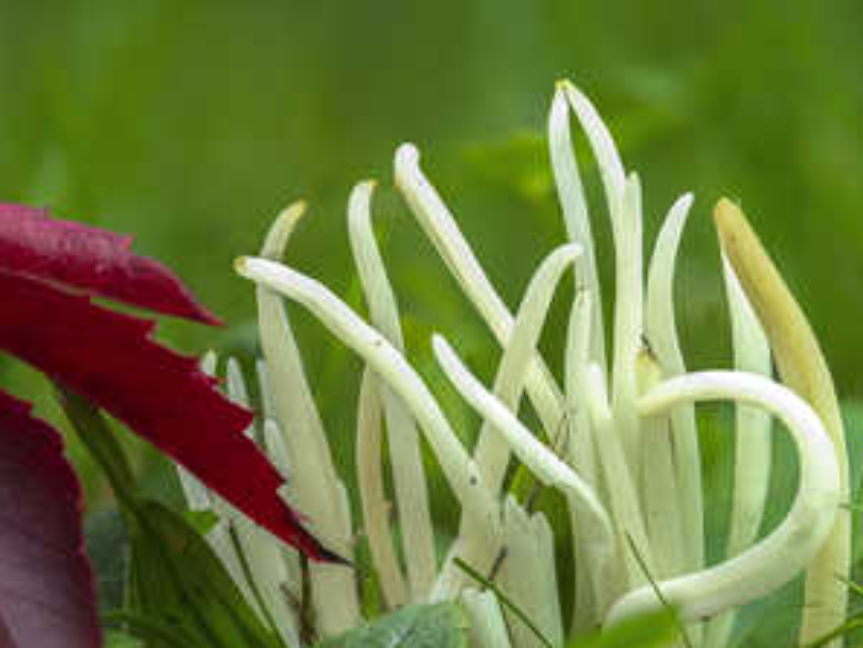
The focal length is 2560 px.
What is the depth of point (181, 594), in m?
0.285
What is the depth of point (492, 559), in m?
0.280
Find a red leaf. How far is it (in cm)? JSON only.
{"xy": [94, 367], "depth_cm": 26.9}
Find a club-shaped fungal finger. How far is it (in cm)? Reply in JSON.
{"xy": [823, 396], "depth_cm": 27.7}
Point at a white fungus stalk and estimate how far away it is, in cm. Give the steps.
Pixel: (582, 355)
Endpoints: (565, 82), (588, 629)
Apparent size = √((588 − 565)² + (629 − 82)²) = 547 px
True size ≈ 5.9 cm
Distance from the camera = focal length × true size ÷ apparent size = 2560 × 5.9 ÷ 547 = 27.6 cm
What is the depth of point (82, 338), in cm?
26.5
